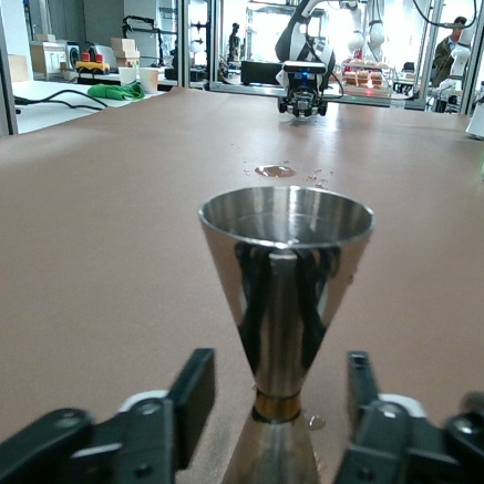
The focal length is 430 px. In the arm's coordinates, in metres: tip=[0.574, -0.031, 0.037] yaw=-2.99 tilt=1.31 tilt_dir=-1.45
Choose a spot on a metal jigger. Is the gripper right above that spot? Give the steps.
Metal jigger: pixel (295, 276)
Where the gripper would land: (279, 385)
Error right in the picture ≈ 0.003 m
Error up in the picture ≈ -0.029 m, after correcting for the viewing angle (in raw pixels, the point is above the landing spot)
Picture right, in the arm's axes = (cos(yaw), sin(yaw)) = (cos(-2.99), sin(-2.99)) = (-0.989, -0.151)
Picture up, in the arm's axes = (-sin(yaw), cos(yaw)) = (0.151, -0.989)
Move = error right * picture right + error up * picture up = 0.003 * (-0.989, -0.151) + (-0.029) * (0.151, -0.989) = (-0.007, 0.028) m
New position = tip + move = (0.574, -0.031) + (-0.007, 0.028) = (0.567, -0.003) m
Distance to move = sqrt((-0.007)^2 + 0.028^2) = 0.029 m
Lined up (within 0.02 m)? 0.029 >= 0.02, so no
